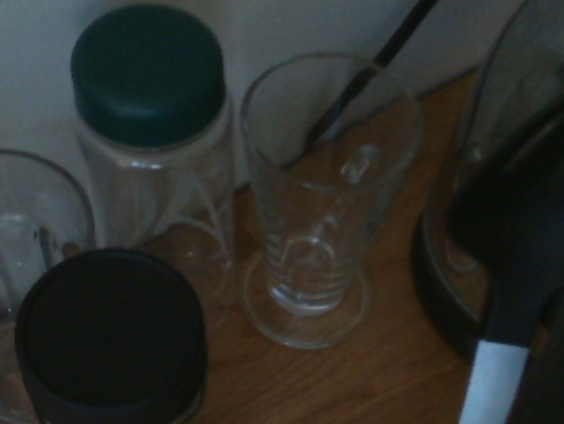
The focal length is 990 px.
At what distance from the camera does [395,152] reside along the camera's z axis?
439 millimetres

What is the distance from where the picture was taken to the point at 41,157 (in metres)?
0.41

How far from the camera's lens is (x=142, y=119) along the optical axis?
35.3cm

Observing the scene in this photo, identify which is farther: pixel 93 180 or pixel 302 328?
pixel 302 328

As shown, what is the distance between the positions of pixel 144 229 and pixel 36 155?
55mm

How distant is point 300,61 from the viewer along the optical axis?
430mm

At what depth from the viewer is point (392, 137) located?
1.456ft

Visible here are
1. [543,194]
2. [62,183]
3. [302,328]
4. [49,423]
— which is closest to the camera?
[543,194]

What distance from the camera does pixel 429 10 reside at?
521mm

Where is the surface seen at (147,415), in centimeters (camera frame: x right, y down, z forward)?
(-4.4, 6.7, 32.4)

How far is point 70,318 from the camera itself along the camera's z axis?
1.093 ft

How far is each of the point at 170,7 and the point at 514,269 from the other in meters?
0.17

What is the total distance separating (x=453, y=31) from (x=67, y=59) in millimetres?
262

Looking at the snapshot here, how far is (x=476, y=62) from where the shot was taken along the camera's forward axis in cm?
62.3

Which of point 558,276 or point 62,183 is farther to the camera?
point 62,183

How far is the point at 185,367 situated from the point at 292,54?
8.62 inches

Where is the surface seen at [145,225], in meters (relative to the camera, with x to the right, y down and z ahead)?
(-0.057, 0.006, 0.414)

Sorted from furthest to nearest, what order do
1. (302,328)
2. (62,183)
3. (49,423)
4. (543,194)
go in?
(302,328), (62,183), (49,423), (543,194)

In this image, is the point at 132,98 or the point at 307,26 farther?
the point at 307,26

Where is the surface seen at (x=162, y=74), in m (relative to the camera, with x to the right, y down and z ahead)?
(-0.044, -0.050, 0.358)

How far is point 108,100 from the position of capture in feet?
1.16

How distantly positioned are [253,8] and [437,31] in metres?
0.16

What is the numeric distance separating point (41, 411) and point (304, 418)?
0.625 ft
